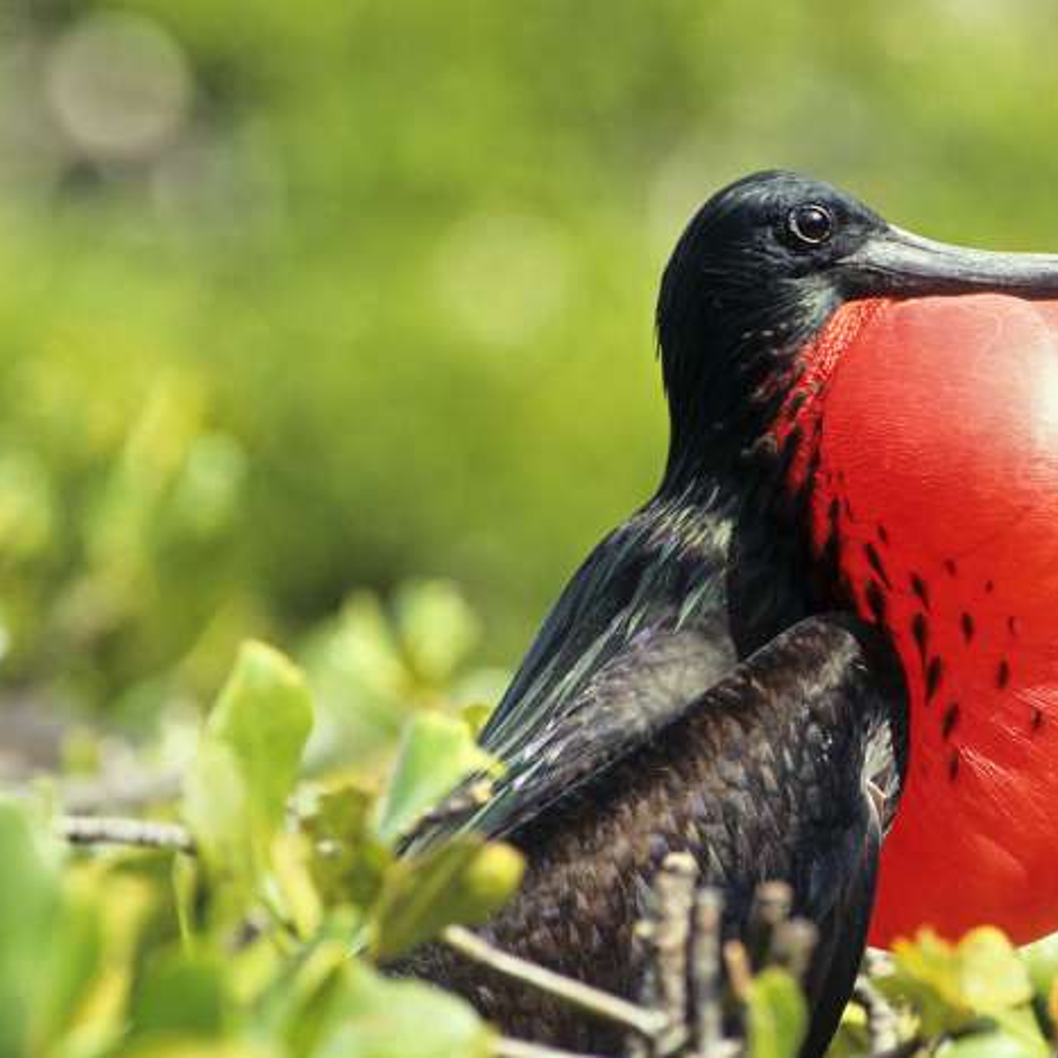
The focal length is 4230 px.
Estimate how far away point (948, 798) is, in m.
1.485
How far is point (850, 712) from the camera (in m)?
1.482
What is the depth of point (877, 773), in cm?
148.7
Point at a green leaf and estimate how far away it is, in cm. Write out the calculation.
Location: (248, 764)
Edge pixels: (223, 873), (272, 651)
Apparent span = √((272 - 223)² + (873 - 651)²) = 227 px
Actual span ≈ 6.5 cm
Depth = focal length · actual span / apparent span = 4230 · 6.5 / 227 = 121.1 cm
